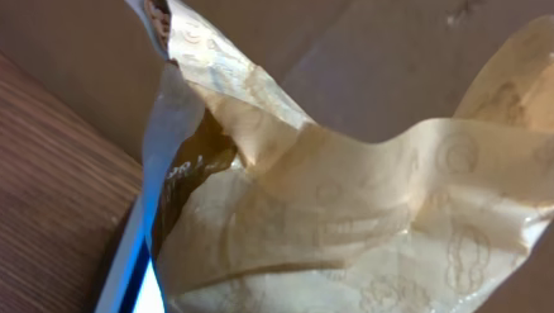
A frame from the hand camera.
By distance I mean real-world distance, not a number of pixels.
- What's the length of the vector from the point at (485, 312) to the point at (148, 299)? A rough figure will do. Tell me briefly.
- approx 24 cm
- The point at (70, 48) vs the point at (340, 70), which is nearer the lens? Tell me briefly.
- The point at (340, 70), it seems.
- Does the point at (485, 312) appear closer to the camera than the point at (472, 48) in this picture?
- no
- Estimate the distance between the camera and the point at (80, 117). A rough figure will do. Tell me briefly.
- Roughly 31 cm.
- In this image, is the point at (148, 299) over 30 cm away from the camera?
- no
